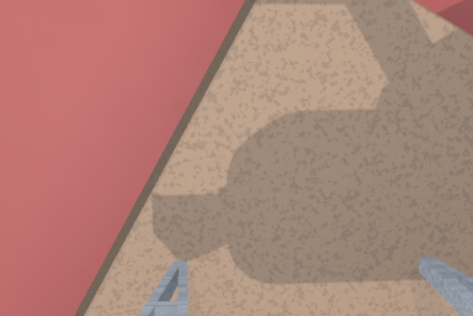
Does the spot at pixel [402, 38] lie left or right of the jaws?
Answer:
I'm going with right.
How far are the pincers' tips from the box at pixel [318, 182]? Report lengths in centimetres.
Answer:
Around 2.6 centimetres, I'd say.
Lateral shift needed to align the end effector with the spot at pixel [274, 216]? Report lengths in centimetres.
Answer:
Looks like 0.8 centimetres to the left.
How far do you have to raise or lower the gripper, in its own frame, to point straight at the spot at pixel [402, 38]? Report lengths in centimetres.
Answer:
I'd say 6.9 centimetres up.
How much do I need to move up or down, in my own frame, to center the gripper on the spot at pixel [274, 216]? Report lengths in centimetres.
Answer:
You need 1.3 centimetres up.
